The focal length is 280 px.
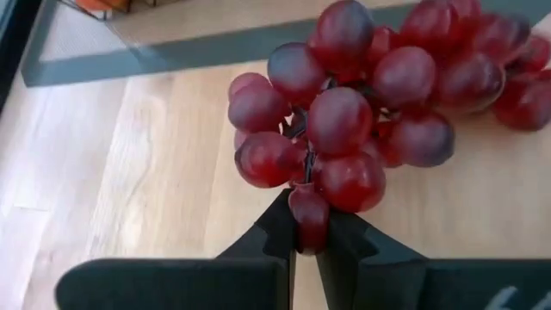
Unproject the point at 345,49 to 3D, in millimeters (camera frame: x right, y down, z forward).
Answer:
(22, -35, 90)

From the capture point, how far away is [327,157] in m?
0.086

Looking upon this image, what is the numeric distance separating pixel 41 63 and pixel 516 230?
37.7cm

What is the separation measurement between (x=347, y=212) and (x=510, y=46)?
82 millimetres

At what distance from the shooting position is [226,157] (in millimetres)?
166

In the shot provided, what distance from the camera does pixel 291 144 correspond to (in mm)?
86

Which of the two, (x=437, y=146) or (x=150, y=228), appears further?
(x=150, y=228)

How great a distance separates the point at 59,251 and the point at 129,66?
0.145 m

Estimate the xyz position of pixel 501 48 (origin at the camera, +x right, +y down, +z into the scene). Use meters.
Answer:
(0.078, -0.038, 0.096)

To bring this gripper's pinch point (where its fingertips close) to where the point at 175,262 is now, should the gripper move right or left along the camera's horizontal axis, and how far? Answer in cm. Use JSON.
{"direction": "left", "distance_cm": 2.4}

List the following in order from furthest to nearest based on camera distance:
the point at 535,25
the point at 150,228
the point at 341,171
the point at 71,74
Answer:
1. the point at 71,74
2. the point at 150,228
3. the point at 535,25
4. the point at 341,171

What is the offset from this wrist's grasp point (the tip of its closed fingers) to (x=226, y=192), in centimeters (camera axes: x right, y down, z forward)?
(-3.9, 0.1, 5.0)

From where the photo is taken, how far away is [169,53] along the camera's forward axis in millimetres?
206

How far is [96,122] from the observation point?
0.709 feet

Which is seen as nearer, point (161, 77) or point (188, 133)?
point (188, 133)

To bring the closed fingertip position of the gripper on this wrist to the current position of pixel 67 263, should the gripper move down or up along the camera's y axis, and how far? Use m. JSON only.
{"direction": "down", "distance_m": 0.054}

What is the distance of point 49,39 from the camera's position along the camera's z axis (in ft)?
0.889

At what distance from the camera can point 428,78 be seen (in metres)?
0.090

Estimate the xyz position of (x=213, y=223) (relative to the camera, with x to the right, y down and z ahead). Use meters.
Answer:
(-0.037, 0.037, 0.158)

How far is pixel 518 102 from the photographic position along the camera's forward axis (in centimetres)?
10.8

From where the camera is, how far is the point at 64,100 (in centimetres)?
23.8

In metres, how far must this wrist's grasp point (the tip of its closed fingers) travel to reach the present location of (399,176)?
0.052

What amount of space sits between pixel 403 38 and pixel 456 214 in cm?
7.6

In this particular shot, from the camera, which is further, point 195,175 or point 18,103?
point 18,103

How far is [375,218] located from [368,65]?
6.9cm

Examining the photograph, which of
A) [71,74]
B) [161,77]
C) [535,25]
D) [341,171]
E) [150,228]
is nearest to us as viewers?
[341,171]

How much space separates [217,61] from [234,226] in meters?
0.109
